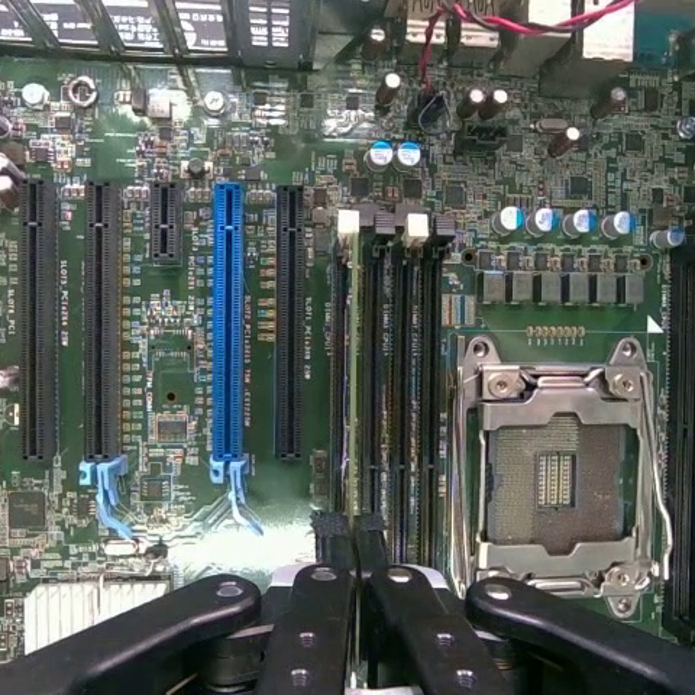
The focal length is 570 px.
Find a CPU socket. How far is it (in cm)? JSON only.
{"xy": [553, 477], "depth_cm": 20.2}
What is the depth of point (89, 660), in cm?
7.5
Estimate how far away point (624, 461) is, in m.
0.205
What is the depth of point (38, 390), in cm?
18.1
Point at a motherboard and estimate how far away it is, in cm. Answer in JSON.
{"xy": [203, 307], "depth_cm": 19.3}
